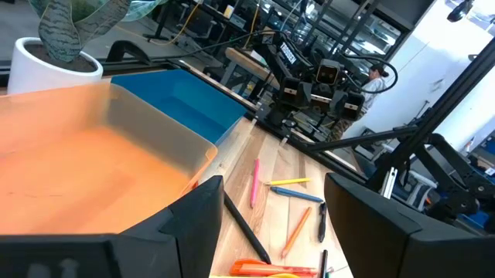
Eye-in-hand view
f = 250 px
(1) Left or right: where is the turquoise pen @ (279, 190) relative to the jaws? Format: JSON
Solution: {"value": "right"}
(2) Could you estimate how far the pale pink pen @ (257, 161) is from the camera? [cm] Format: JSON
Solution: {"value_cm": 51.8}
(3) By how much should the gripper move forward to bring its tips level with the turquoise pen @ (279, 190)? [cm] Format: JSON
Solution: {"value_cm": 31.1}
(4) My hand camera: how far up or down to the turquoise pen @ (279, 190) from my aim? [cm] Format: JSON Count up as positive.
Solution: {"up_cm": -18.9}
